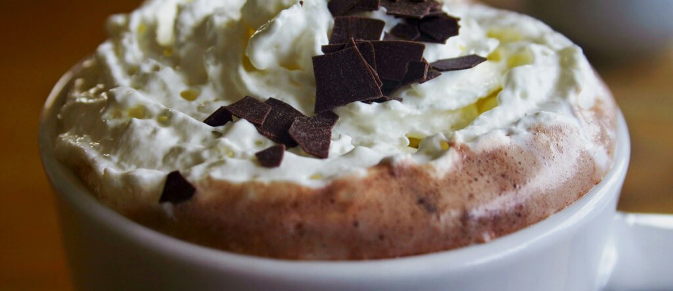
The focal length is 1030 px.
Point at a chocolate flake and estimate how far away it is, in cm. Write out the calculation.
Pixel: (343, 79)
Edge pixels: (315, 85), (379, 62)
Span in pixels = sqrt((379 - 315)^2 + (85 - 62)^2) = 68 px
True span: about 1.2 cm
Depth = focal length * true span / span in pixels = 1030 * 1.2 / 68 = 18.2 cm
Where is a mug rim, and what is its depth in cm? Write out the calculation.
Pixel: (321, 270)
Edge pixels: (54, 194), (608, 201)
Span in pixels = sqrt((608 - 54)^2 + (201 - 194)^2) = 554 px
True span: about 8.2 cm
Depth = focal length * true span / span in pixels = 1030 * 8.2 / 554 = 15.2 cm
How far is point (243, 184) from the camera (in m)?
0.153
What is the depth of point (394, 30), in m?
0.199
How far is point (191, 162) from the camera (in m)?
0.161
